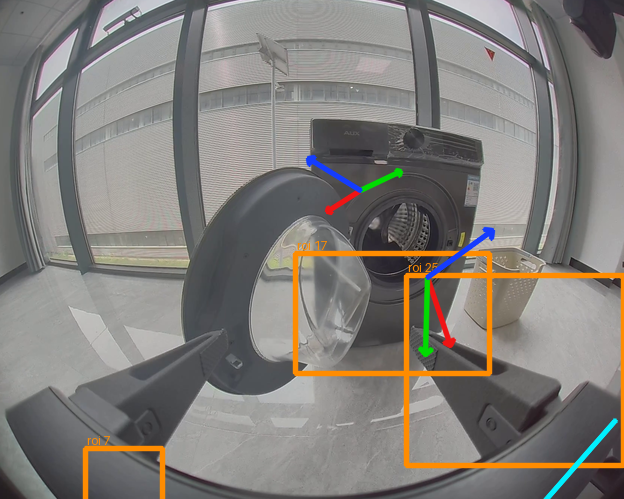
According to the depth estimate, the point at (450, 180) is 505mm from the camera.
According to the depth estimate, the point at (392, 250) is 759mm from the camera.
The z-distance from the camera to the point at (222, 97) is 898mm.
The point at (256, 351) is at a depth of 279mm.
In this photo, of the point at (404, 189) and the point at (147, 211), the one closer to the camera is the point at (404, 189).
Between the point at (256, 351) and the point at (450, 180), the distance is 677mm.
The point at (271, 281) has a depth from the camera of 276mm.
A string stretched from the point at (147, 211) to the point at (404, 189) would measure 1601mm.
